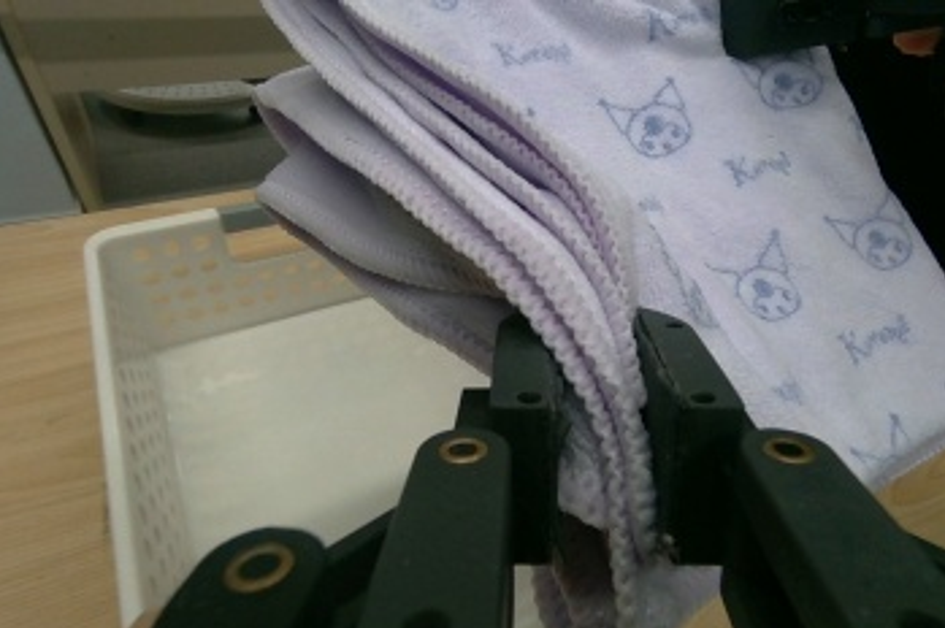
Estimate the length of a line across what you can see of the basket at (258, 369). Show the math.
Physical size ≈ 19.3 cm
Edges: (101, 425), (475, 386)
Apparent size = √((475 − 101)² + (425 − 386)²) = 376 px
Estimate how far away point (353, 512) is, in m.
0.296
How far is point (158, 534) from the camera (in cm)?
22.7
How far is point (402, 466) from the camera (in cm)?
31.9
